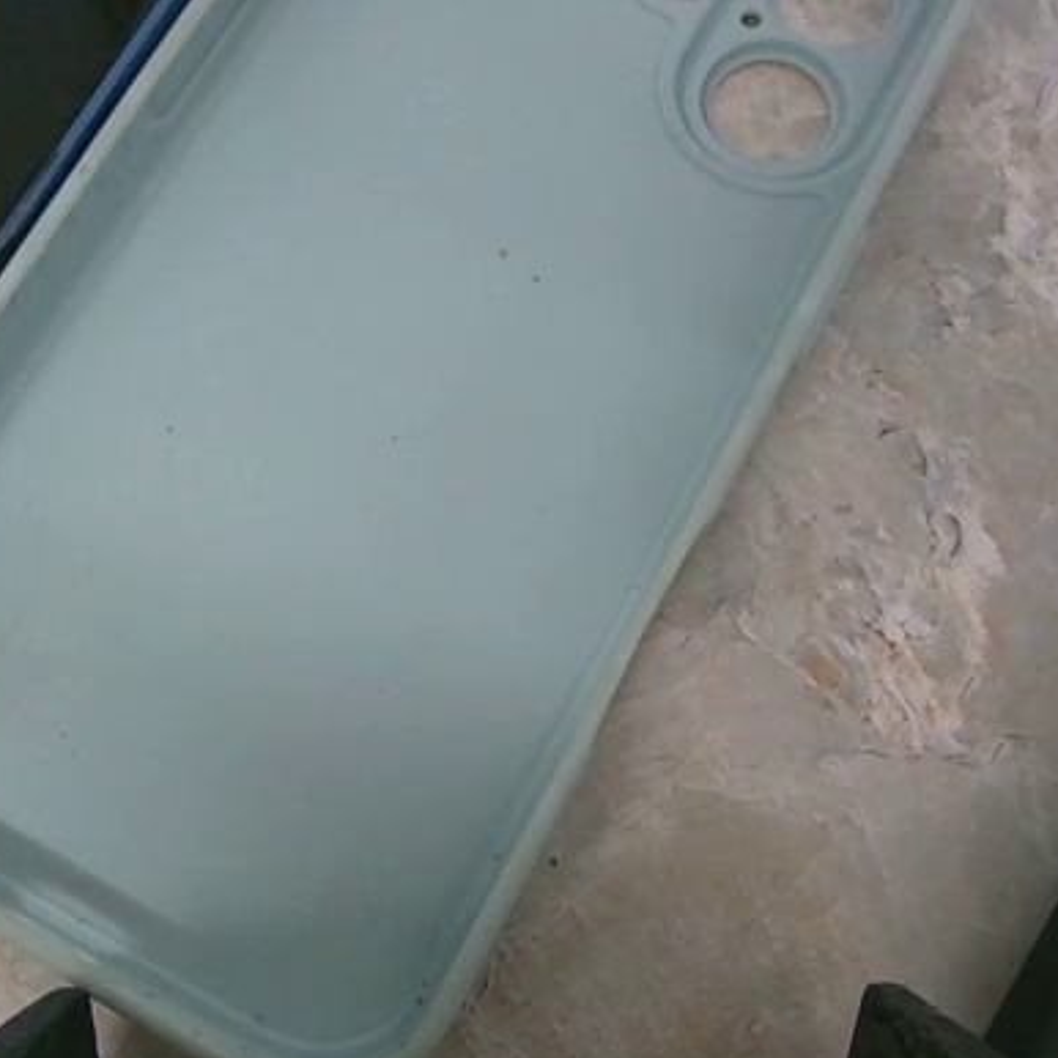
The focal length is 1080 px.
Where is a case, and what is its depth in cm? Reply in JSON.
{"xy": [308, 519], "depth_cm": 11.3}
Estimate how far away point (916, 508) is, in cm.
11.3
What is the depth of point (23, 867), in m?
0.106
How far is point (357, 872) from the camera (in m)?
0.106
